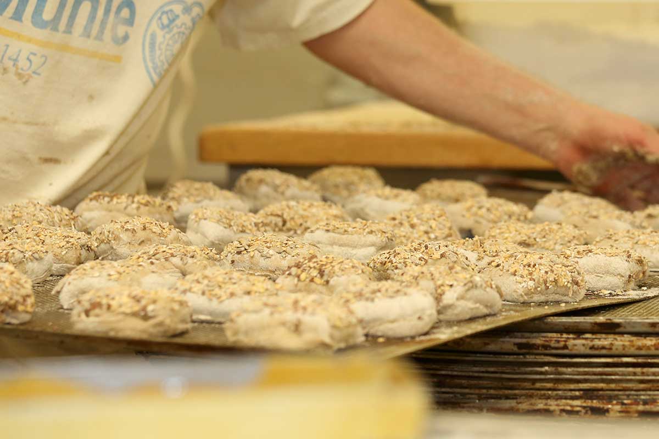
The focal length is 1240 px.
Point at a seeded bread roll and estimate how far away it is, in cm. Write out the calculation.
Position in the image: (294, 324)
Opposite edges: (224, 325), (358, 324)
Span in pixels = sqrt((358 - 224)^2 + (325 - 324)^2) = 134 px
Physical span ≈ 10.1 cm
Distance from the camera = focal length * physical span / span in pixels = 1240 * 10.1 / 134 = 93.5 cm
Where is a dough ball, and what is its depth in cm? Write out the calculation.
Position in the image: (130, 313)
Opposite edges: (72, 311), (191, 315)
Span in pixels = sqrt((191 - 72)^2 + (315 - 311)^2) = 119 px
Physical span ≈ 9.2 cm
Distance from the camera = focal length * physical span / span in pixels = 1240 * 9.2 / 119 = 95.9 cm
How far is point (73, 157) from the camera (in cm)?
143.9
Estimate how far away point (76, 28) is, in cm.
139.7
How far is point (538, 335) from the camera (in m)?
1.034
